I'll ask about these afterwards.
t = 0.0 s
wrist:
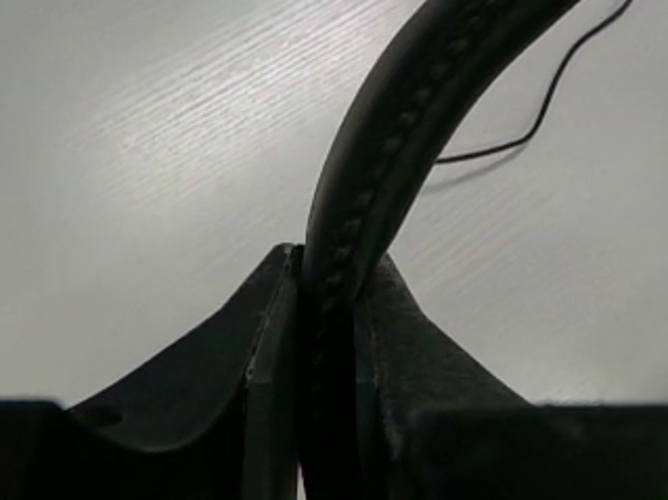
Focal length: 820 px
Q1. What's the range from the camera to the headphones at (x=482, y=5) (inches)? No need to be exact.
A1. 4

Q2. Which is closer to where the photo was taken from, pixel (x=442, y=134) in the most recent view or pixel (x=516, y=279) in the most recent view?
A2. pixel (x=442, y=134) in the most recent view

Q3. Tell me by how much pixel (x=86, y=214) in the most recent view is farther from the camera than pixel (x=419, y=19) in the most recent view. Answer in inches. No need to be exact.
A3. 12

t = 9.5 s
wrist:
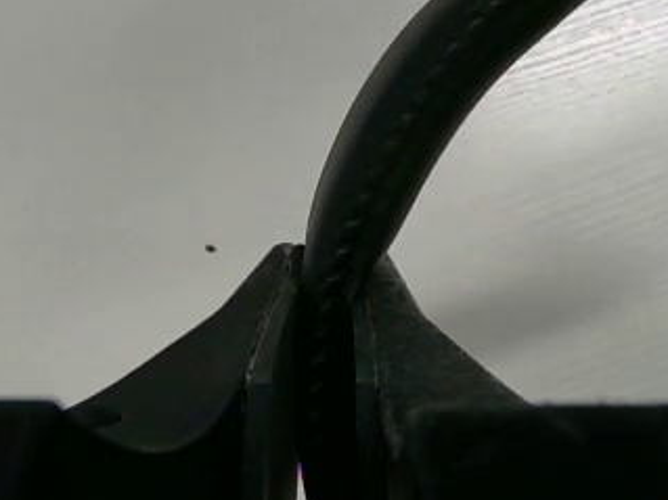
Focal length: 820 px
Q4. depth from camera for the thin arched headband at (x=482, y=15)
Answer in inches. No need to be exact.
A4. 4

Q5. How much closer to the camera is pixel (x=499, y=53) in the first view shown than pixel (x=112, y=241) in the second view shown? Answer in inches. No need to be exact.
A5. 10

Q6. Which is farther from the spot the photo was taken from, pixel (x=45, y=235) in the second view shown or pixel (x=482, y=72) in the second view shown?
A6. pixel (x=45, y=235) in the second view shown

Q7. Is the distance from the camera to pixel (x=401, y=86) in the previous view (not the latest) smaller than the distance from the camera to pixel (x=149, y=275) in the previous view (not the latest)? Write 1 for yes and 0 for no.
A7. 1

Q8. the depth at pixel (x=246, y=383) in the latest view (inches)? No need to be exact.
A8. 3

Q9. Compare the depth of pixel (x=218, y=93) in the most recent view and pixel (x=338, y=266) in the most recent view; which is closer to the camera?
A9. pixel (x=338, y=266) in the most recent view

